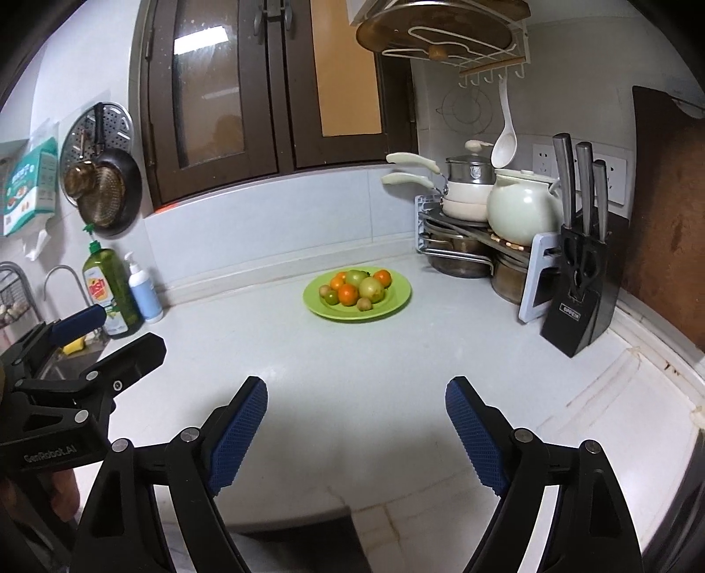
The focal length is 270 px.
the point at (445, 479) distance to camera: 22.6 centimeters
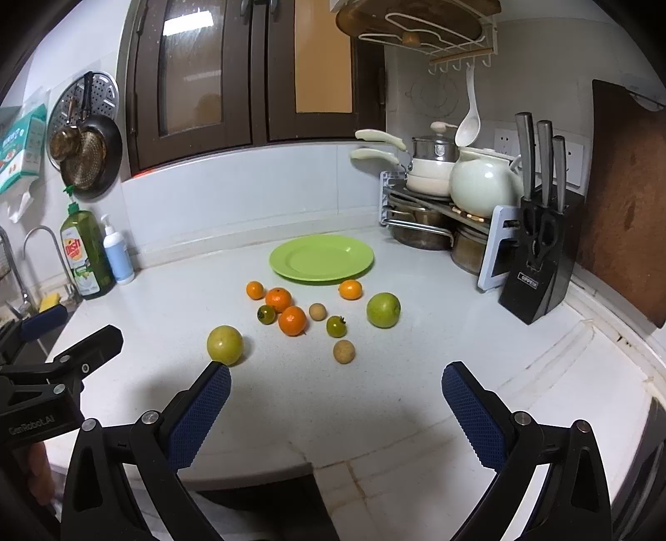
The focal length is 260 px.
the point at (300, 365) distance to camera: 31.0 centimeters
